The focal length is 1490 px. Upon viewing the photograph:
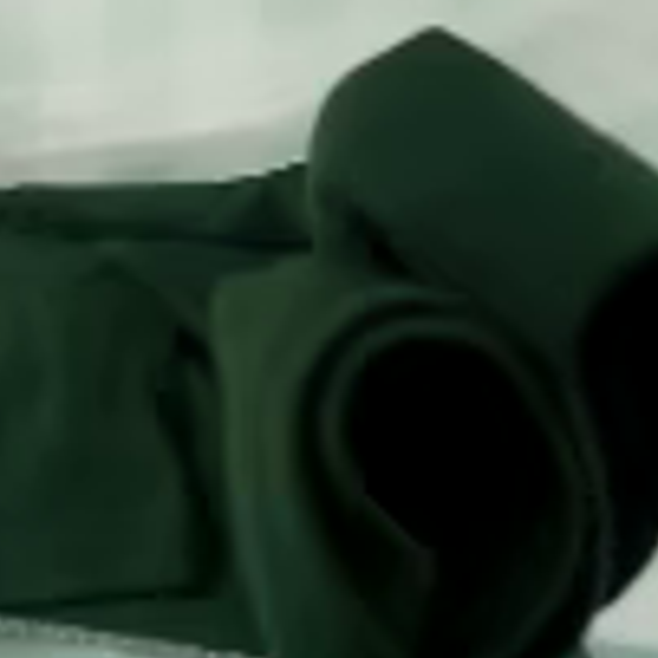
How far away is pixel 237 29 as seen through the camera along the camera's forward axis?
0.51 meters

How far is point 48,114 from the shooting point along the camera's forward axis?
1.866ft

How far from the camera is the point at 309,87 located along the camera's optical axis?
0.48 metres

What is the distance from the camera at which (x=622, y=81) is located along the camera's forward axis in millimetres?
412

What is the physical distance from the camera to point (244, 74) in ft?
1.66

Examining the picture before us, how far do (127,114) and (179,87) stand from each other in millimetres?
28

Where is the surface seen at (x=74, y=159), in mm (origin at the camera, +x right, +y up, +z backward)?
(-94, 63, -559)

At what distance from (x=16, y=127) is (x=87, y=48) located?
0.159 ft

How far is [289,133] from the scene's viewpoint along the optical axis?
49.0cm

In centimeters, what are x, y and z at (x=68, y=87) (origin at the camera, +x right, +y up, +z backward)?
(-9.7, 9.0, -56.2)

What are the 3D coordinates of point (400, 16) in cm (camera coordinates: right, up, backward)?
(2.2, 9.6, -46.2)

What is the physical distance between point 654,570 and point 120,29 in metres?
0.28

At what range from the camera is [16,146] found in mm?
581

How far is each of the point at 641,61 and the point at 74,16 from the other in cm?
23.8

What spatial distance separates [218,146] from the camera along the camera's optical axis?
512 millimetres

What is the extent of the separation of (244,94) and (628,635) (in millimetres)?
219

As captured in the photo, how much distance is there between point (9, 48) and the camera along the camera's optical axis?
58.5 cm
